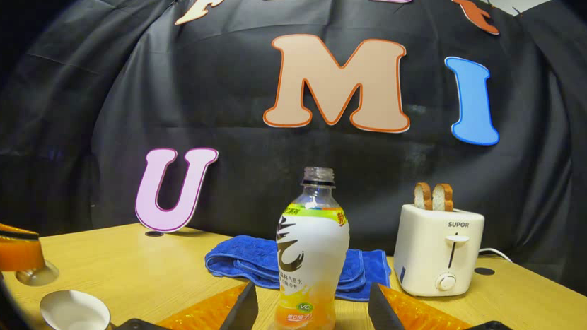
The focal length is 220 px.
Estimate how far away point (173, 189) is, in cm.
61.6
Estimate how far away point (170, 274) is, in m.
0.33
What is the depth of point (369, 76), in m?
0.52
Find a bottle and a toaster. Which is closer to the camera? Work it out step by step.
Bottle: pixel (314, 229), depth ≈ 17.1 cm
Toaster: pixel (440, 234), depth ≈ 30.5 cm
Compare the depths: 17.1 < 30.5
Closer to the camera: bottle
